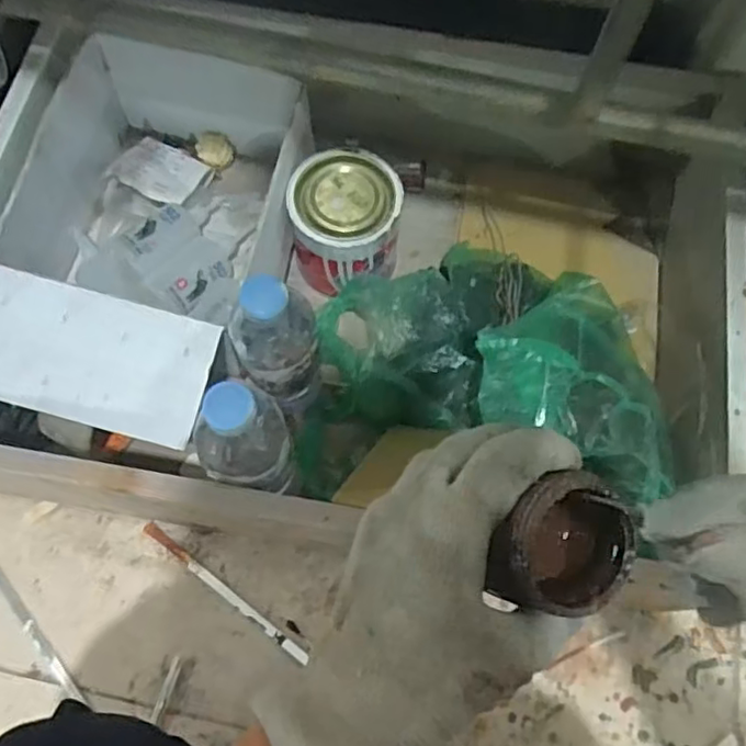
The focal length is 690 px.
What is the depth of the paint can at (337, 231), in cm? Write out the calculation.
Opposite edges: (333, 148), (333, 296)
Real size ≈ 13.4 cm
Size in pixels = 296 - 148 = 148 px
Depth = focal length · real size / size in pixels = 690 · 13.4 / 148 = 62.5 cm
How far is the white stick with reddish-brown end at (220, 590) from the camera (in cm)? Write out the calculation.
Opposite edges: (145, 525), (308, 662)
Real size ≈ 18.3 cm
Size in pixels = √((308 - 145)² + (662 - 525)²) = 213 px
Depth = focal length · real size / size in pixels = 690 · 18.3 / 213 = 59.3 cm
